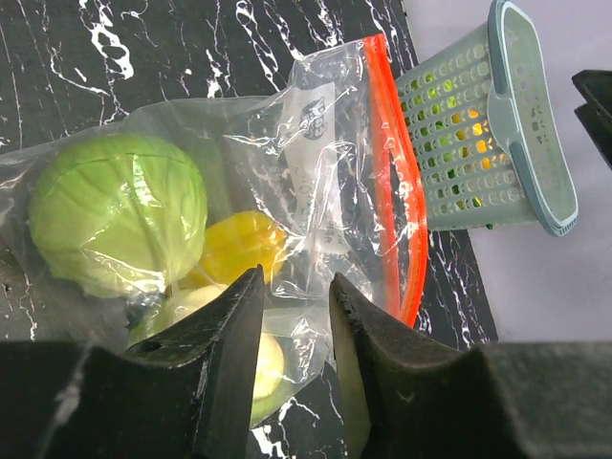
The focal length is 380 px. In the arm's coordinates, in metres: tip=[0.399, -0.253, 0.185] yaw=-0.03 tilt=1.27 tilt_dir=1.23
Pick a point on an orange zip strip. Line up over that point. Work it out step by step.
Orange zip strip: at (392, 139)
Spot straight below the gripper: (177, 296)
Error right in the image ≈ 0.066 m
Error up in the image ≈ 0.086 m
Image right, in the arm's axes = (cos(yaw), sin(yaw)) = (cos(-0.03), sin(-0.03)) = (1.000, -0.030)
Image up, in the arm's axes = (-sin(yaw), cos(yaw)) = (0.030, 1.000)
Move = error right × image right + error up × image up = 0.066 × (1.000, -0.030) + 0.086 × (0.030, 1.000) = (0.069, 0.084) m
New position = tip + move = (0.399, -0.253) + (0.069, 0.084) = (0.468, -0.169) m
Length of the move = √(0.069² + 0.084²) = 0.109 m
Already lined up (within 0.02 m)? 0.109 ≥ 0.02, so no
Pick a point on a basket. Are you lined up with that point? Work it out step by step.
Basket: at (474, 102)
Spot straight below the gripper: (177, 296)
Error right in the image ≈ 0.317 m
Error up in the image ≈ 0.248 m
Image right, in the arm's axes = (cos(yaw), sin(yaw)) = (cos(-0.03), sin(-0.03)) = (1.000, -0.030)
Image up, in the arm's axes = (-sin(yaw), cos(yaw)) = (0.030, 1.000)
Move = error right × image right + error up × image up = 0.317 × (1.000, -0.030) + 0.248 × (0.030, 1.000) = (0.324, 0.238) m
New position = tip + move = (0.399, -0.253) + (0.324, 0.238) = (0.723, -0.015) m
Length of the move = √(0.324² + 0.238²) = 0.402 m
Lined up (within 0.02 m)? 0.402 ≥ 0.02, so no
